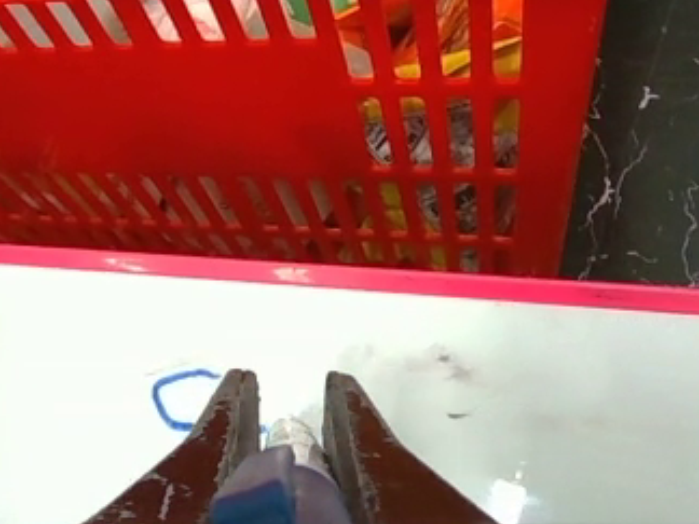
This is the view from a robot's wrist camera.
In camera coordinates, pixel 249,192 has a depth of 36.3 cm.
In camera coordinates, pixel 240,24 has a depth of 26.1 cm.
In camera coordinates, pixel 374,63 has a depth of 26.6 cm.
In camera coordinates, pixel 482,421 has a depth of 20.3 cm.
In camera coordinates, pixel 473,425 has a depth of 20.3 cm.
